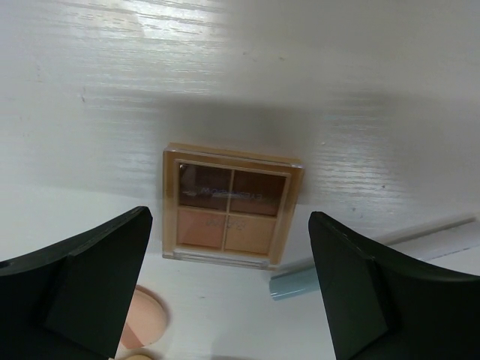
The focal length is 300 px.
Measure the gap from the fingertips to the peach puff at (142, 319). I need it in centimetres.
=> approx. 10.6 cm
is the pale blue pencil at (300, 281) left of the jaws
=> no
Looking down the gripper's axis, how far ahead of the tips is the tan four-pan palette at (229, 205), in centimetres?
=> approx. 0.7 cm
